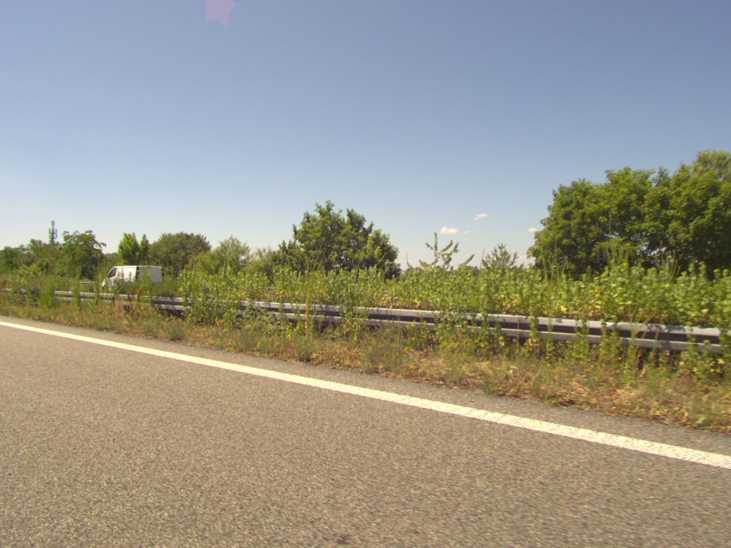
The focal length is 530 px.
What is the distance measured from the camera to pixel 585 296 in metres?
7.75

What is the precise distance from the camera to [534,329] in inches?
295

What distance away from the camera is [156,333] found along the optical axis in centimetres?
1107

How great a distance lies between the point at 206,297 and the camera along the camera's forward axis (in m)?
12.0

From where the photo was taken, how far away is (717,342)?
6250 mm

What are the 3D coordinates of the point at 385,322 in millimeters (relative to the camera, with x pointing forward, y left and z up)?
(9062, -328, -796)

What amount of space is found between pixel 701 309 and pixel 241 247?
48595mm

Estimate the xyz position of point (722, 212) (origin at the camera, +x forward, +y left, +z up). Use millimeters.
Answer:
(25913, -16672, 2820)

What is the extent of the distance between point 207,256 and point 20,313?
3705 centimetres

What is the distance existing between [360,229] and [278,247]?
7.28 meters

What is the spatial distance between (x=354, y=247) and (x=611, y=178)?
2296 cm

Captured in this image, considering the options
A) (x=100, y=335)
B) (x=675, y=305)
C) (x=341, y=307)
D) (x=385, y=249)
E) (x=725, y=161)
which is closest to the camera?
(x=675, y=305)

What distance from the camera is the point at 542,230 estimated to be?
107 ft

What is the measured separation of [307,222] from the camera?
4660cm

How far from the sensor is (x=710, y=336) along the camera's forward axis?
6273 millimetres

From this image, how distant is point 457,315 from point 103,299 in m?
10.9

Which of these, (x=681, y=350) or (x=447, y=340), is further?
(x=447, y=340)

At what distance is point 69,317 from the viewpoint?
1388 cm

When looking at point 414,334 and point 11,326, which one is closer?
point 414,334

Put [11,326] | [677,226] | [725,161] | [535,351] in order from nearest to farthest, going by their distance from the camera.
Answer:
[535,351] < [11,326] < [677,226] < [725,161]

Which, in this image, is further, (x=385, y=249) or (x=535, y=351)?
(x=385, y=249)

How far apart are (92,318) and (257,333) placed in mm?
6608

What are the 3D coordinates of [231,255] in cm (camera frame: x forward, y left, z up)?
(5034, 1296, 168)
